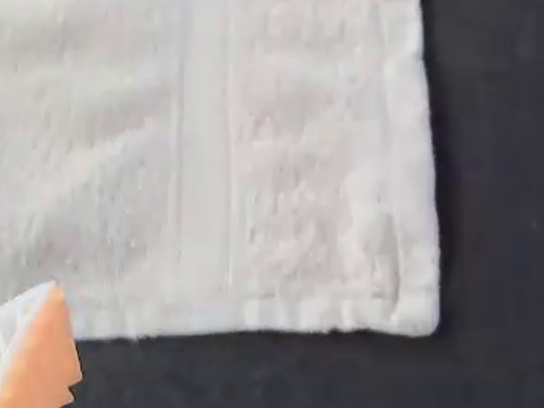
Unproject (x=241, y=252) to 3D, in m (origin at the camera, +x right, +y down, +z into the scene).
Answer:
(-0.010, 0.015, 0.267)

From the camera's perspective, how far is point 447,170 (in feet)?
0.861

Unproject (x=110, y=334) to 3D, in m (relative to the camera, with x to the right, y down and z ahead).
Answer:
(-0.053, 0.042, 0.269)

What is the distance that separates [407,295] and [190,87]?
0.343 feet

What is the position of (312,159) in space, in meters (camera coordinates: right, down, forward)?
(0.013, -0.014, 0.272)

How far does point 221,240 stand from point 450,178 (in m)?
0.074

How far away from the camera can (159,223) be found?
0.908 feet

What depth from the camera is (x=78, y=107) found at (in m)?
0.300

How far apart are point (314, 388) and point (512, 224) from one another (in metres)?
0.078

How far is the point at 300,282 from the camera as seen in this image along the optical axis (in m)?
0.260

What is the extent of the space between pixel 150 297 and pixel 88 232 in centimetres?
3.3

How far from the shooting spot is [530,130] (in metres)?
0.260

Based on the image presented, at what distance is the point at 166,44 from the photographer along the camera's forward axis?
0.300m

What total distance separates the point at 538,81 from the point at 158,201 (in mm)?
131

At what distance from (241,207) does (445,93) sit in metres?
0.075

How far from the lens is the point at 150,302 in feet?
0.884

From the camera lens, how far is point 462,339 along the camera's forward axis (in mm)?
243

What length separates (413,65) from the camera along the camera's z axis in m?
0.273
